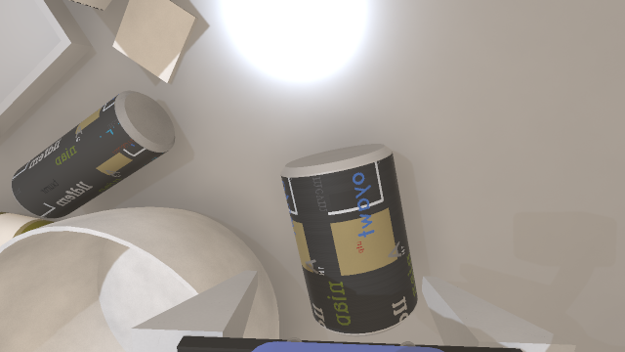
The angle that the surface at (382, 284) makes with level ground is 31 degrees.
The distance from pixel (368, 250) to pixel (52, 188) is 24.7 cm.
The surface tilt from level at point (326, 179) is 1 degree.
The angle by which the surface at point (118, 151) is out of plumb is 60 degrees.
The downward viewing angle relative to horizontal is 72 degrees.
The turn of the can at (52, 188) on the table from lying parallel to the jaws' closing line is 31 degrees.
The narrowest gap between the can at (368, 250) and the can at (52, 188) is 9.9 cm.
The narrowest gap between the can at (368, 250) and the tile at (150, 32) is 12.6 cm.
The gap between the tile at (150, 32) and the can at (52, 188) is 1.7 cm.
